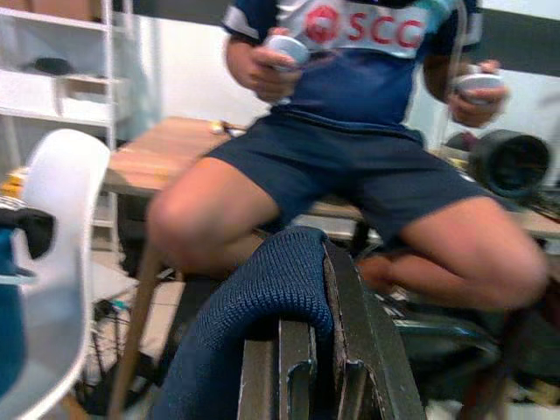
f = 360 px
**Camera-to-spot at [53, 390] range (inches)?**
Somewhere near 25.3 in.

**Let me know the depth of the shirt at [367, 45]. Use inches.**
Estimated at 28.7 in.

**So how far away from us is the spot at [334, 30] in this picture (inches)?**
Close to 28.1 in.

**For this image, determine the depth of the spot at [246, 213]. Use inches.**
I'd say 25.3 in.

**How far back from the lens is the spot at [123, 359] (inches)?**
Estimated at 36.4 in.

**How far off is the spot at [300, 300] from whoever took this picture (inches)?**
2.8 in or so.

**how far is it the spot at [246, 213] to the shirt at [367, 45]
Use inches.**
Somewhere around 16.8 in.

